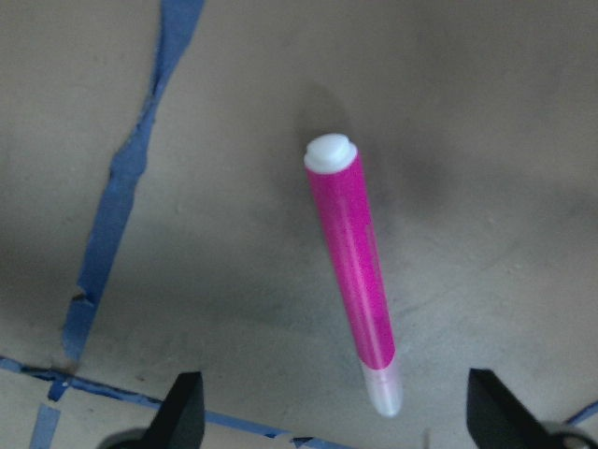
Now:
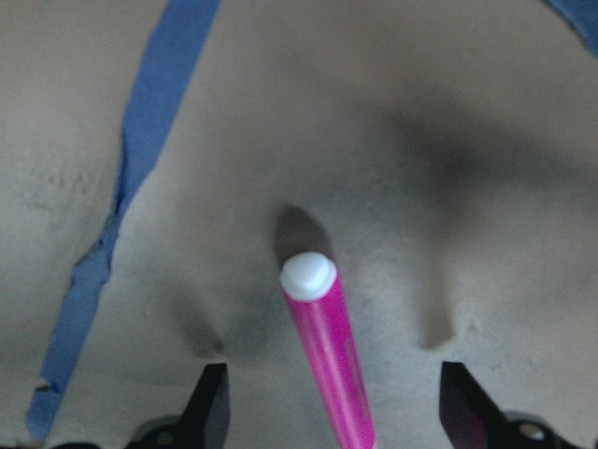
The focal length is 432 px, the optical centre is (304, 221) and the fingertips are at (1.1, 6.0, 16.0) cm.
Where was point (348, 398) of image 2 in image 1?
[368, 290]
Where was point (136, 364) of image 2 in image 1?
[167, 269]
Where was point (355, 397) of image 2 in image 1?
[374, 293]
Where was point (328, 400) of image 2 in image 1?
[348, 293]
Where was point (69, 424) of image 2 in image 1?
[102, 340]
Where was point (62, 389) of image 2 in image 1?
[97, 298]
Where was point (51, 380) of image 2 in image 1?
[87, 288]
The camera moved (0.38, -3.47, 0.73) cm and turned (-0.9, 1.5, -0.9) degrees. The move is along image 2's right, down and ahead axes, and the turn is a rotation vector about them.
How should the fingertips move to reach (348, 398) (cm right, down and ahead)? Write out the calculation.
Match in image 1: (368, 290)
Lens distortion: small
Without the rotation = (368, 290) rotated by (0.9, -1.5, 0.9) degrees = (355, 284)
Shift in y = 284 − 398 = -114 px
Pixels from centre = 284 − 221 = 63 px
Depth = (focal length × move down − pixels from centre × move ahead) ÷ shift = (432 × (-3.47) − 63 × 0.73) ÷ (-114) = (-1499.04 − 45.99) ÷ (-114) = -1545.03 ÷ (-114) = 13.6 cm
Right of the camera = (x − centre x) × depth ÷ focal length = (348 − 304) × 13.6 ÷ 432 = 1.4 cm
Down from the camera = (y − centre y) × depth ÷ focal length = (398 − 221) × 13.6 ÷ 432 = 5.6 cm
Offset = (right, down, depth) − fingertips = (1.4, 5.6, 13.6) − (1.1, 6.0, 16.0) = (0.3, -0.4, -2.4) cm
Between the fingers? yes
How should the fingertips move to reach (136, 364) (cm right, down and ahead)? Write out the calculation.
Match in image 1: (167, 269)
Lens distortion: small
Without the rotation = (167, 269) rotated by (0.9, -1.5, 0.9) degrees = (154, 260)
Shift in y = 260 − 364 = -104 px
Pixels from centre = 260 − 221 = 39 px
Depth = (focal length × move down − pixels from centre × move ahead) ÷ shift = (432 × (-3.47) − 39 × 0.73) ÷ (-104) = (-1499.04 − 28.47) ÷ (-104) = -1527.51 ÷ (-104) = 14.7 cm
Right of the camera = (x − centre x) × depth ÷ focal length = (136 − 304) × 14.7 ÷ 432 = -5.7 cm
Down from the camera = (y − centre y) × depth ÷ focal length = (364 − 221) × 14.7 ÷ 432 = 4.9 cm
Offset = (right, down, depth) − fingertips = (-5.7, 4.9, 14.7) − (1.1, 6.0, 16.0) = (-6.8, -1.1, -1.3) cm
Between the fingers? no
